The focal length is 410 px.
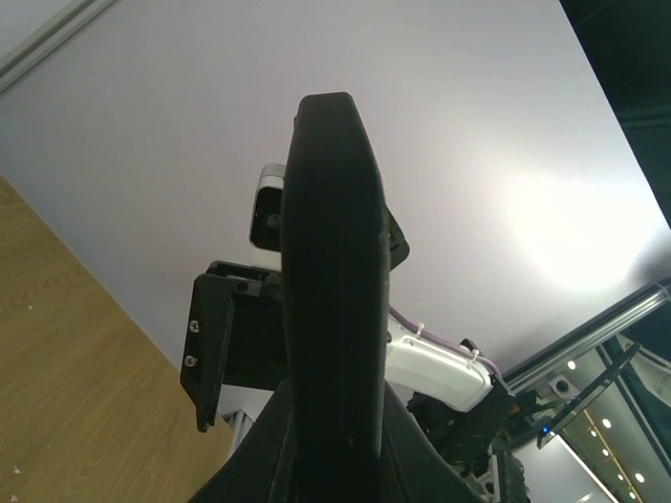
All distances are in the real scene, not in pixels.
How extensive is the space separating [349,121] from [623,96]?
2769mm

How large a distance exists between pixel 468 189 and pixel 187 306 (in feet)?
1.907

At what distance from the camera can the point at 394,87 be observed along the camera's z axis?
0.724 meters

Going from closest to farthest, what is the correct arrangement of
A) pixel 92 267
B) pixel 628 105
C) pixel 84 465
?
pixel 84 465, pixel 92 267, pixel 628 105

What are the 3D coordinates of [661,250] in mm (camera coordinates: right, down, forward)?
(672, -10, 836)

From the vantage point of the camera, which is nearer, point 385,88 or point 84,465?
point 84,465

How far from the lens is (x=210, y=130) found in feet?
2.369

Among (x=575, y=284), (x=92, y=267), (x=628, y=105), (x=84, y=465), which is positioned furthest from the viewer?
(x=628, y=105)

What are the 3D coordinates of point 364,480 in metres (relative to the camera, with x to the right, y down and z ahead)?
(0.005, 0.036, 0.065)

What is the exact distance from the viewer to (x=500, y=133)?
75.4cm

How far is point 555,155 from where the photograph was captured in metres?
0.771

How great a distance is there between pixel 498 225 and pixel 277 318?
0.666 meters

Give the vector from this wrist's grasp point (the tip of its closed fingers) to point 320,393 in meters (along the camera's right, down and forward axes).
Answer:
(-0.003, -0.015, -0.036)

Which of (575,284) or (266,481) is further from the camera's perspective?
(575,284)

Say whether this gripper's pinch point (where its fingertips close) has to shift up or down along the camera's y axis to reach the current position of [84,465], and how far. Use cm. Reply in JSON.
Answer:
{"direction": "down", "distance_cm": 21.0}

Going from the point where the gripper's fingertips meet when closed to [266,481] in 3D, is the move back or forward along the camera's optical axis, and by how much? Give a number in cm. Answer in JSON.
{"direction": "back", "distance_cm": 3.3}

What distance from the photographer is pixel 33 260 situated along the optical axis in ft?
1.967

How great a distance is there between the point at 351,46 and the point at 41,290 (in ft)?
2.029

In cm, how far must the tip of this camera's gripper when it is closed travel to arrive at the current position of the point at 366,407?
3.7

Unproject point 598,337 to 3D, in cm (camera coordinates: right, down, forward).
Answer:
(55.2, 17.2, 85.2)

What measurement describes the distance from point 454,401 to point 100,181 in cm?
68.1

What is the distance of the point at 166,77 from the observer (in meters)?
0.695

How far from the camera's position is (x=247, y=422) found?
839mm

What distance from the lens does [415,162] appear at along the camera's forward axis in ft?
2.485

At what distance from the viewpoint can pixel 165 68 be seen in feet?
2.270

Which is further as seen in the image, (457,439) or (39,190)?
(39,190)

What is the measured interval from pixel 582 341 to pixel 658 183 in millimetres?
1849
